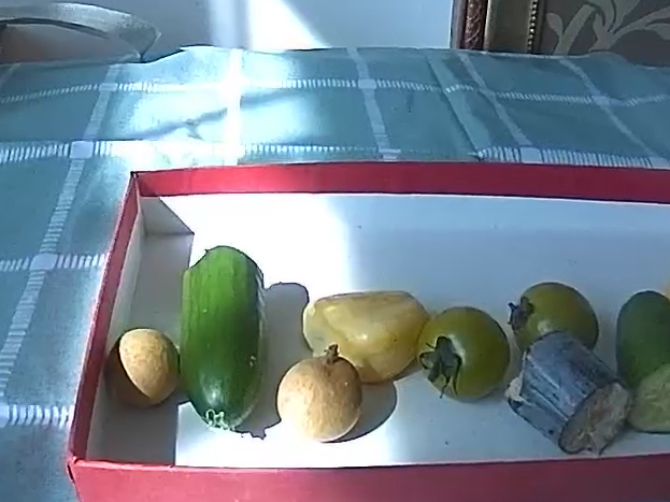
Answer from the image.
Input: If the image is split into two equal columns numbered 0 and 1 from the left, which holds the whole cucumber, column 1 or column 0?
Output: column 0
Input: In a per-half count of items, which half's total, left or right, does the whole cucumber add to?
Output: left
